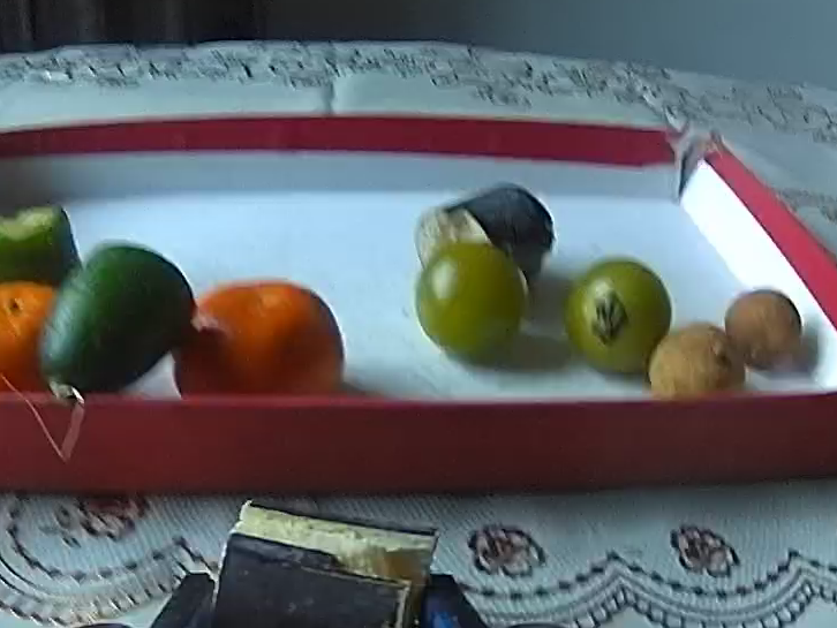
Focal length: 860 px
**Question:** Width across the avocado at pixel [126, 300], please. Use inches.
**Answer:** 1.6 inches

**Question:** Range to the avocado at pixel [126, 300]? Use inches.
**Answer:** 7.8 inches

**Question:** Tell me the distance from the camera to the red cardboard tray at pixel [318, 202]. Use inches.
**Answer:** 13.6 inches

